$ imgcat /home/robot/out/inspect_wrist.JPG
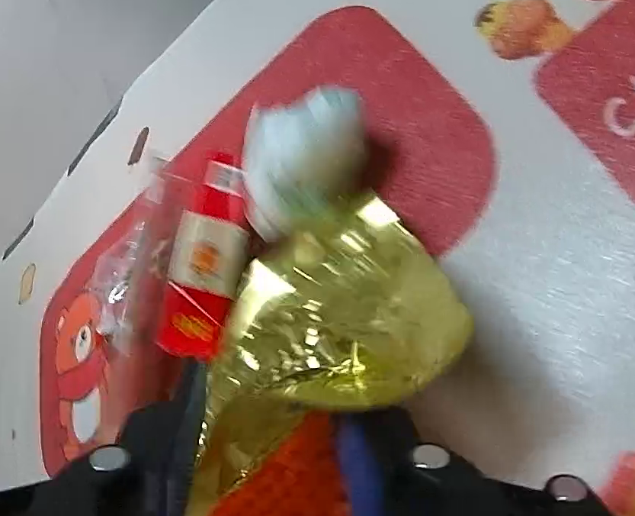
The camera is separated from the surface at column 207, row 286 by 17.6 centimetres.
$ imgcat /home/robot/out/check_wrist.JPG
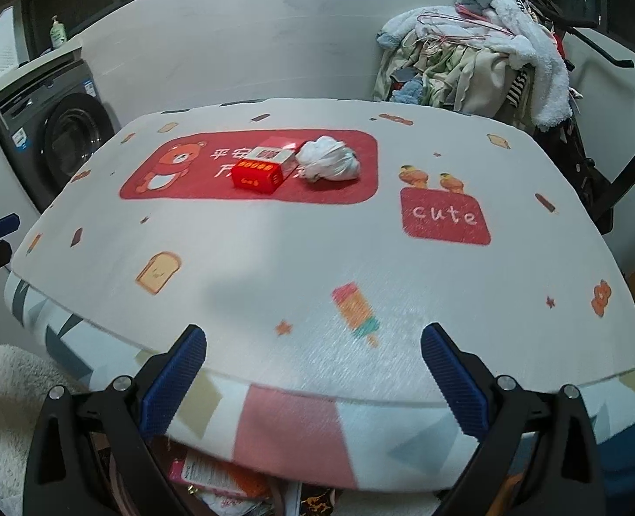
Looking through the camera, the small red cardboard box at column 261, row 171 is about 27.4 centimetres away.
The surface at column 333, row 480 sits 12.9 centimetres from the camera.
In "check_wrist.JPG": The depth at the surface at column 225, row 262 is 22.9 centimetres.
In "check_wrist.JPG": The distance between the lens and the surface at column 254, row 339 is 18.4 centimetres.
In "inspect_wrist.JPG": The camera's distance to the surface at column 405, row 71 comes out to 20.4 centimetres.
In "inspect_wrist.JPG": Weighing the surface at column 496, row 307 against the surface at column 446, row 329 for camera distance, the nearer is the surface at column 446, row 329.
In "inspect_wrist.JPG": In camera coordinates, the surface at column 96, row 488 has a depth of 6.6 centimetres.
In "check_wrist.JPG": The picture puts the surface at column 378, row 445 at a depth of 13.6 centimetres.
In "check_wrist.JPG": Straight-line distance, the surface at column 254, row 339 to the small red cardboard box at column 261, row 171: 17.7 centimetres.
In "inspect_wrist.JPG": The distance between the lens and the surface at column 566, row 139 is 14.7 centimetres.
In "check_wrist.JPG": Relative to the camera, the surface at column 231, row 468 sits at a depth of 13.7 centimetres.
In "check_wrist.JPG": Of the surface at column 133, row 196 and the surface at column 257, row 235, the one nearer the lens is the surface at column 257, row 235.
